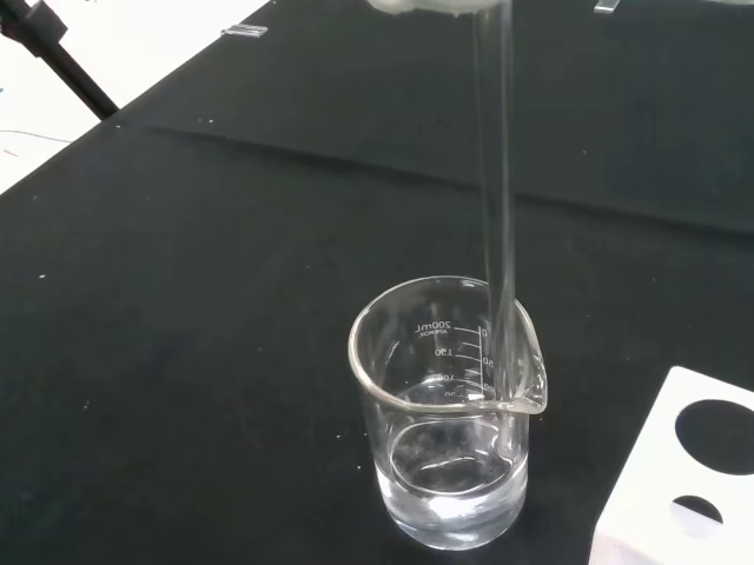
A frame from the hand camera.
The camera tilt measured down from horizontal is 42°.
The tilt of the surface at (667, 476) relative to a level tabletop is 1°.
